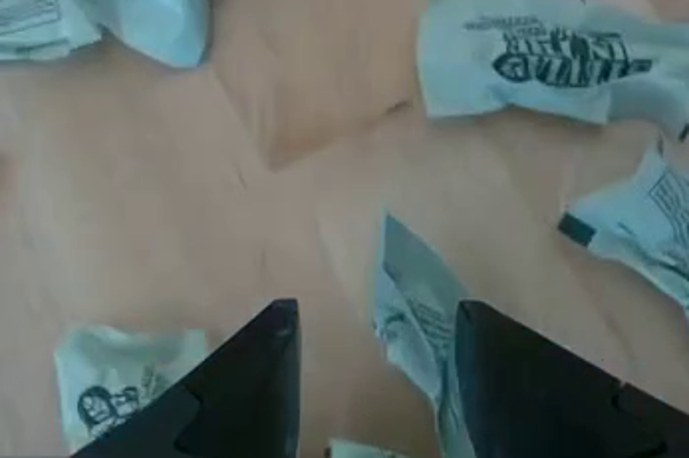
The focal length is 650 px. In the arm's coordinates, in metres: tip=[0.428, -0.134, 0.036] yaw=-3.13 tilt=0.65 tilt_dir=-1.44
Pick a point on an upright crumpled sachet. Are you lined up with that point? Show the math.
Upright crumpled sachet: pixel (413, 320)
Spot straight below the gripper: (382, 336)
Offset right in the image ≈ 0.006 m
Offset up in the image ≈ 0.003 m
Image right, in the arm's axes = (cos(yaw), sin(yaw)) = (cos(-3.13), sin(-3.13)) = (-1.000, -0.012)
Image up, in the arm's axes = (-sin(yaw), cos(yaw)) = (0.012, -1.000)
Move = offset right × image right + offset up × image up = 0.006 × (-1.000, -0.012) + 0.003 × (0.012, -1.000) = (-0.006, -0.003) m
Goal = tip + move = (0.428, -0.134) + (-0.006, -0.003) = (0.422, -0.137) m
Distance to move = √((-0.006)² + (-0.003)²) = 0.007 m
Lined up (within 0.02 m)? 0.007 < 0.02, so yes
